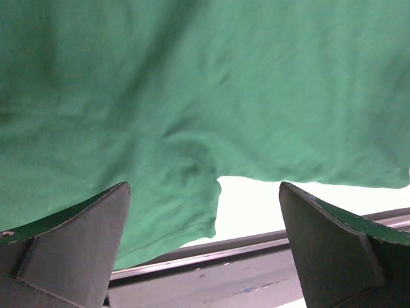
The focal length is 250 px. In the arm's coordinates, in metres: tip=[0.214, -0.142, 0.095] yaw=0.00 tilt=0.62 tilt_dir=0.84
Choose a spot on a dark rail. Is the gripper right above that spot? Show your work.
Dark rail: at (256, 246)
Going straight down, the gripper lands at: (165, 142)
Error right in the image ≈ 0.114 m
Error up in the image ≈ -0.169 m
Image right, in the arm's axes = (cos(yaw), sin(yaw)) = (cos(0.00), sin(0.00)) = (1.000, 0.000)
Image up, in the arm's axes = (-sin(yaw), cos(yaw)) = (0.000, 1.000)
Move = error right · image right + error up · image up = 0.114 · (1.000, 0.000) + (-0.169) · (0.000, 1.000) = (0.114, -0.169) m
Goal = tip + move = (0.214, -0.142) + (0.114, -0.169) = (0.328, -0.311) m
Distance to move = √(0.114² + (-0.169)²) = 0.204 m
Lined up (within 0.02 m)? 0.204 ≥ 0.02, so no
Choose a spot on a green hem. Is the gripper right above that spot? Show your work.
Green hem: at (186, 212)
Going straight down, the gripper lands at: (165, 142)
Error right in the image ≈ 0.017 m
Error up in the image ≈ -0.080 m
Image right, in the arm's axes = (cos(yaw), sin(yaw)) = (cos(0.00), sin(0.00)) = (1.000, 0.000)
Image up, in the arm's axes = (-sin(yaw), cos(yaw)) = (0.000, 1.000)
Move = error right · image right + error up · image up = 0.017 · (1.000, 0.000) + (-0.080) · (0.000, 1.000) = (0.017, -0.080) m
Goal = tip + move = (0.214, -0.142) + (0.017, -0.080) = (0.231, -0.222) m
Distance to move = √(0.017² + (-0.080)²) = 0.082 m
Lined up (within 0.02 m)? 0.082 ≥ 0.02, so no
